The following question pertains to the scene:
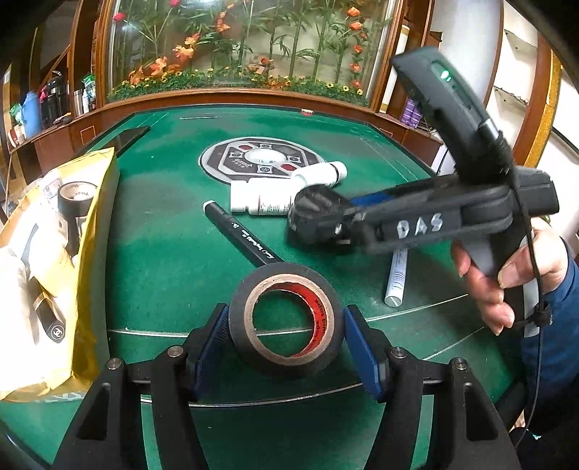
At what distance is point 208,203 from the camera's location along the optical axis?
205mm

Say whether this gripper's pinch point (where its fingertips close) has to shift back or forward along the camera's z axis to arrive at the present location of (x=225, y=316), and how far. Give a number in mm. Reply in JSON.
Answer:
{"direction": "back", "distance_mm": 29}

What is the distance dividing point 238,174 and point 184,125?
0.277 m

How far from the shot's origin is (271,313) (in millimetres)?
147

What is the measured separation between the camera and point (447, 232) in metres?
0.080

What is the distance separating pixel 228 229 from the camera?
18.4 centimetres

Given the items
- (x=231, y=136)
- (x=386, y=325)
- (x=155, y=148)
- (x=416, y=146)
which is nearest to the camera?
(x=386, y=325)

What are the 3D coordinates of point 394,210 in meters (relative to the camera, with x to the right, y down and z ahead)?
(0.051, -0.018, 0.095)

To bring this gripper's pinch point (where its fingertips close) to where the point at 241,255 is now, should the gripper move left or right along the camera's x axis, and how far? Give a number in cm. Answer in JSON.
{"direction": "left", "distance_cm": 3.6}

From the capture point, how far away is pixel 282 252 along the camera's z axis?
188mm

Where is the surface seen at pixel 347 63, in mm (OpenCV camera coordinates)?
(394, -1198, 1008)

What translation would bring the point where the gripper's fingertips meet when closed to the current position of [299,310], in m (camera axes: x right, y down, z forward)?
(0.010, 0.007, 0.021)

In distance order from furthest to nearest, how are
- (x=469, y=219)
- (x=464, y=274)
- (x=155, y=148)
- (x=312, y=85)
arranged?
1. (x=312, y=85)
2. (x=155, y=148)
3. (x=464, y=274)
4. (x=469, y=219)

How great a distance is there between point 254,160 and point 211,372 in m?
0.288

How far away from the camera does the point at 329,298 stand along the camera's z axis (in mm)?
115

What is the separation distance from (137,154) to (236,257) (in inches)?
11.52

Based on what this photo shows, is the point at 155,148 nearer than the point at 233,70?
Yes

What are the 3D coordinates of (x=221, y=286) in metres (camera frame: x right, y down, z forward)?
(-0.046, 0.027, 0.155)

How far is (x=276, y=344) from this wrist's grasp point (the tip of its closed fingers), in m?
0.026

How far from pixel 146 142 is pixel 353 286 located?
1.401ft

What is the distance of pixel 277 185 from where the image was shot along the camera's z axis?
0.200 m

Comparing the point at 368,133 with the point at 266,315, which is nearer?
the point at 266,315

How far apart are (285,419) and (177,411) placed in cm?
7.9

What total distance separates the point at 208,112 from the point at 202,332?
23.85 inches

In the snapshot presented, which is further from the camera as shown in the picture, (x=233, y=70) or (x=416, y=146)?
(x=416, y=146)

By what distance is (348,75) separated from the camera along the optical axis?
107.0 centimetres

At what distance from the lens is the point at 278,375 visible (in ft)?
0.293
